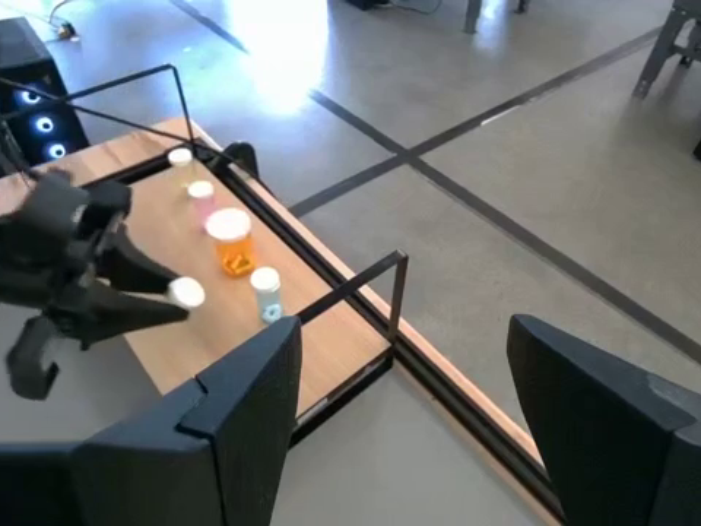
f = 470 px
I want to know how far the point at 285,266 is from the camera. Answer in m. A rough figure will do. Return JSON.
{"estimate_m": 0.5}
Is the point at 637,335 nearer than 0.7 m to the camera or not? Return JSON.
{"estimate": false}
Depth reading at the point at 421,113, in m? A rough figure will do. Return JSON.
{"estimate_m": 2.4}
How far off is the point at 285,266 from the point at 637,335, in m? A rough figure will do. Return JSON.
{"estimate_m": 1.4}
